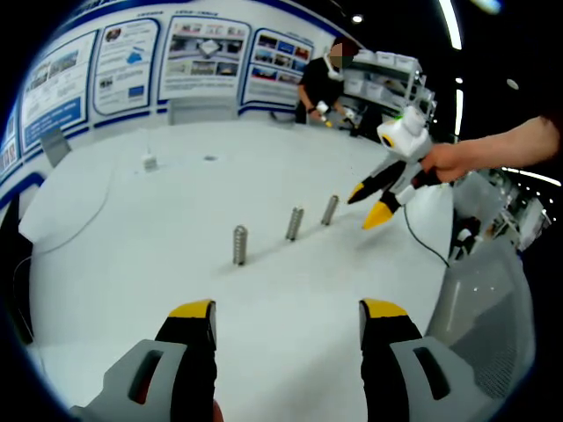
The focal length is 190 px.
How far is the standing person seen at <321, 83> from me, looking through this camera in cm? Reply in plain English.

Roughly 122.4cm from the viewpoint.

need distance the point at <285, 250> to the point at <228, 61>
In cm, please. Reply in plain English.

Somewhere around 224.7cm.

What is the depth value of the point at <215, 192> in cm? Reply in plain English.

Roughly 34.0cm from the viewpoint.

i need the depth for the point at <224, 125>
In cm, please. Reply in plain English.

It's roughly 85.3cm from the lens.

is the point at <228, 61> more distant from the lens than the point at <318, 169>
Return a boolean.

True

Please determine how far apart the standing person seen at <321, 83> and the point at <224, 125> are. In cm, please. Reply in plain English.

They're about 93.2cm apart.

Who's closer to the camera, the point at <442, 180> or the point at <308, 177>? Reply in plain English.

The point at <442, 180>.

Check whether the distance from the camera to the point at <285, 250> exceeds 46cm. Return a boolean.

False

